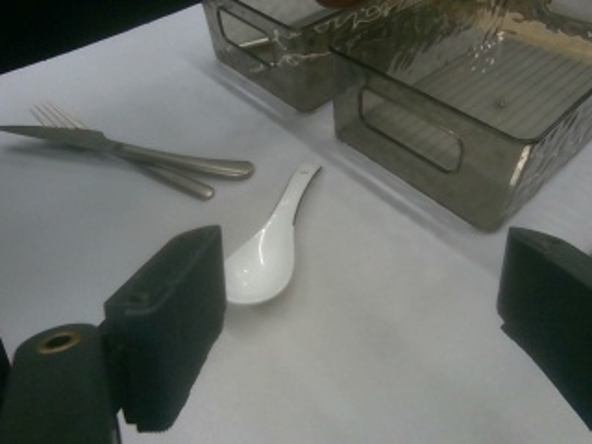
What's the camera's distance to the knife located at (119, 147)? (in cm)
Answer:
It's 33.1 cm away.
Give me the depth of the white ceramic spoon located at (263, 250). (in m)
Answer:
It's roughly 0.251 m from the lens.
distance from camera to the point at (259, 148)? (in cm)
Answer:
It's about 33.2 cm away.
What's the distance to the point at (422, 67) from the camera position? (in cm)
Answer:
The point at (422, 67) sits about 35.8 cm away.
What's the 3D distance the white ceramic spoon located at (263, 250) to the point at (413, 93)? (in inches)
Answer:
My estimate is 5.1 in.
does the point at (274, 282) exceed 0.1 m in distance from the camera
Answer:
Yes
